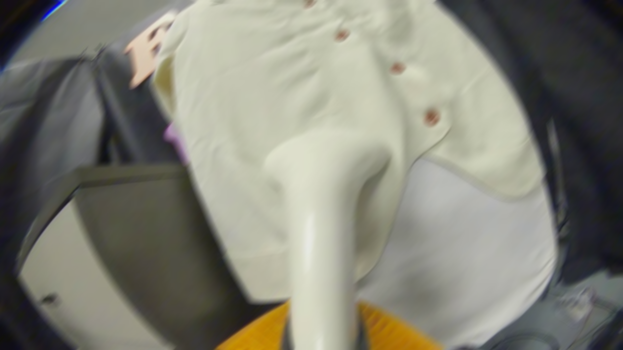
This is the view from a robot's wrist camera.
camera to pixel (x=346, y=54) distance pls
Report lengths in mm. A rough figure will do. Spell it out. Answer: Two hundred thirty-five millimetres.
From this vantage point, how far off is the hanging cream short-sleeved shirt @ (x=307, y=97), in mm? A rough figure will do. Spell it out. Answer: Two hundred thirty-eight millimetres.
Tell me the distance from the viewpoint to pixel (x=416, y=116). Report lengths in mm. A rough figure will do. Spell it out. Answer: Two hundred twenty-three millimetres.
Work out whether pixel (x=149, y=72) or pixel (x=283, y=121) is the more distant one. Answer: Pixel (x=149, y=72).
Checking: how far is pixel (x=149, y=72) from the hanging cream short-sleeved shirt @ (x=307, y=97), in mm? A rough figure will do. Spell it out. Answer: Seven hundred thirty-two millimetres.
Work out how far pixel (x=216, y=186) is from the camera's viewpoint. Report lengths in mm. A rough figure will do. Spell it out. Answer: Two hundred twenty-nine millimetres.
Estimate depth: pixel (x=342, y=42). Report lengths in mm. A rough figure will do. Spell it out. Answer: Two hundred thirty-seven millimetres.
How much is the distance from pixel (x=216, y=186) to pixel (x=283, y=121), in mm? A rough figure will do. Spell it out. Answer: One hundred millimetres.
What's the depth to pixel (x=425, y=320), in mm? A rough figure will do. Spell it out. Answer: One hundred eighty-three millimetres.
